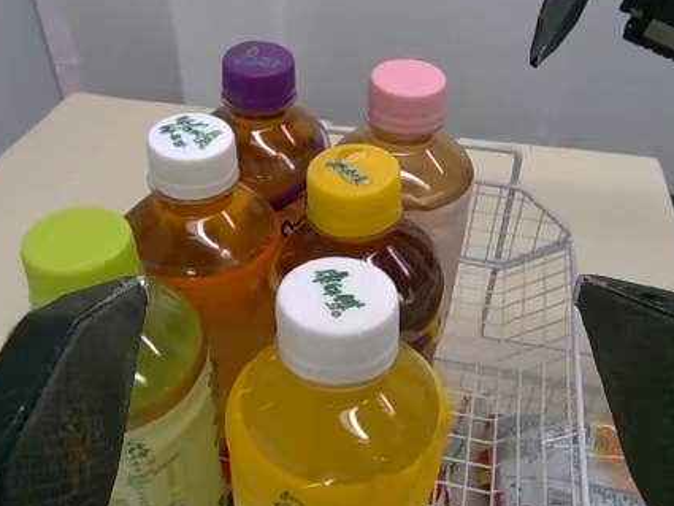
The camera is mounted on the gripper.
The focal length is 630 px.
> How far into the scene is the spot at (183, 476), counting from the camera?
About 8.5 inches
> Range to the spot at (70, 384)?
About 2.7 inches
> Roughly how far is the spot at (183, 476) from the spot at (340, 222) in the actual scene?
About 4.2 inches
